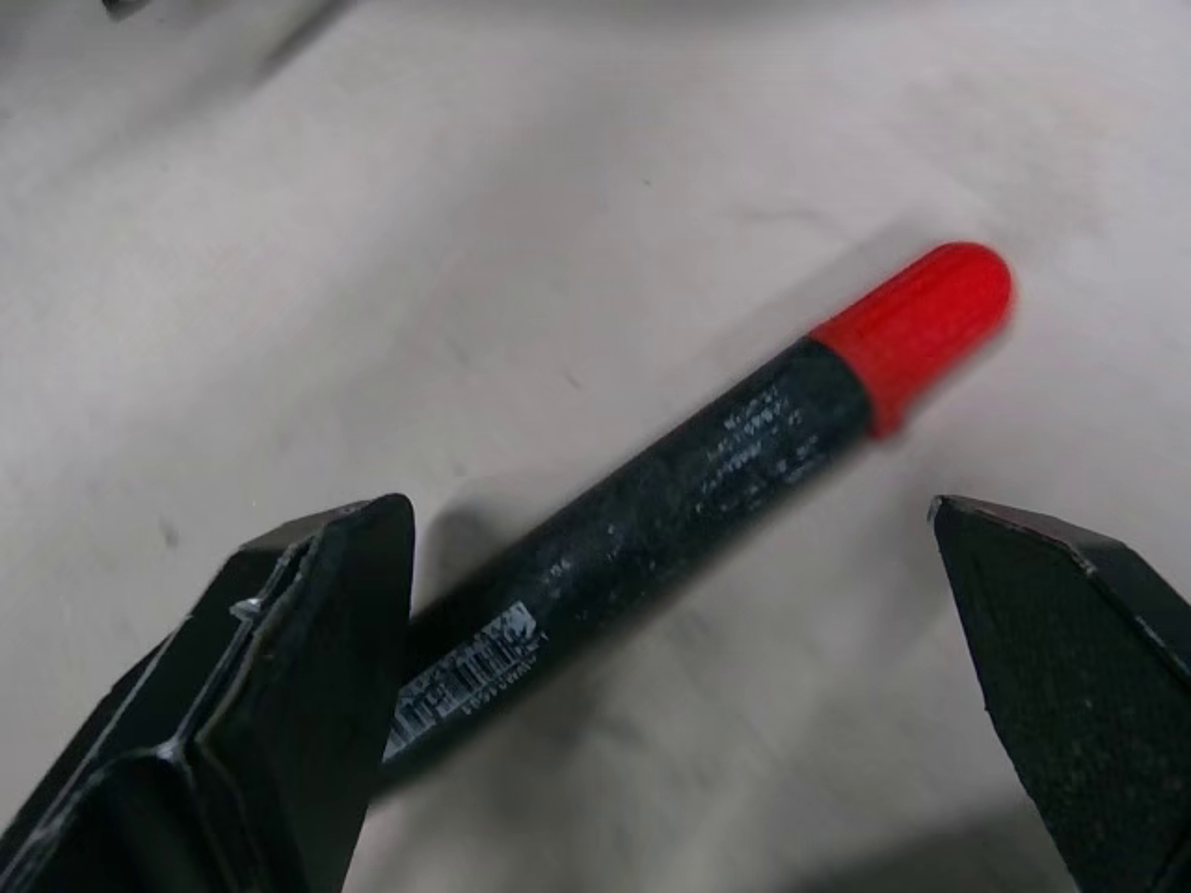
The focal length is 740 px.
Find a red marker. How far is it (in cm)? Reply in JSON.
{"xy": [708, 479], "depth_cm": 9.7}
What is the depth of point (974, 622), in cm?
8.6
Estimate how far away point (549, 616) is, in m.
0.09
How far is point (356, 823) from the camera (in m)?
0.07
